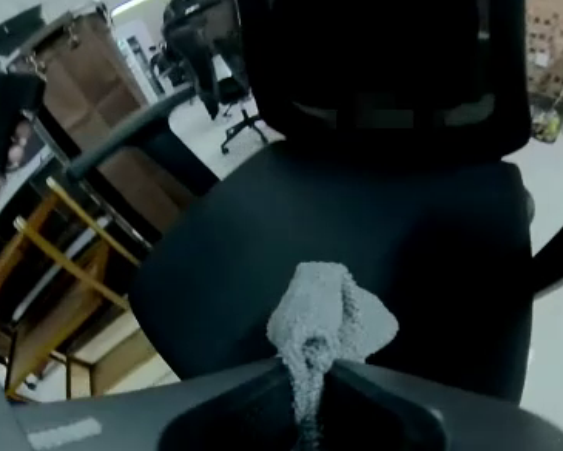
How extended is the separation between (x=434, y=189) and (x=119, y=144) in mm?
458

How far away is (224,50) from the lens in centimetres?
141.9

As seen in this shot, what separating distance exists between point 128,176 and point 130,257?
0.887 ft

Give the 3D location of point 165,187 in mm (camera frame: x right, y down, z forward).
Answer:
(-441, -145, 861)

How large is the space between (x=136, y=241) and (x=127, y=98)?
1.619 ft

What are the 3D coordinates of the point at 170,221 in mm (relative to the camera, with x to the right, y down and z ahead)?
(-445, -19, 910)

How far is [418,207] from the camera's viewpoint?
0.253 meters

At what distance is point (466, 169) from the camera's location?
26.9cm

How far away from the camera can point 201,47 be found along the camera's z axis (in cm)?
137.2

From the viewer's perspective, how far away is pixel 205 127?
102.79 inches

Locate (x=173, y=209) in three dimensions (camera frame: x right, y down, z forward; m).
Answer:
(-0.432, -0.067, 0.912)

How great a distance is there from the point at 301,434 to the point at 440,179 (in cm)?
32.3

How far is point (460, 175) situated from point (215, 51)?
1.743 meters

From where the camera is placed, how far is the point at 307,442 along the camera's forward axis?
3.23 inches

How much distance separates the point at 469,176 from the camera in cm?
25.7

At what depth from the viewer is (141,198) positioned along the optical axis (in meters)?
0.794

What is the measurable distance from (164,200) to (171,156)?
527mm

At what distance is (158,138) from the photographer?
0.382 metres
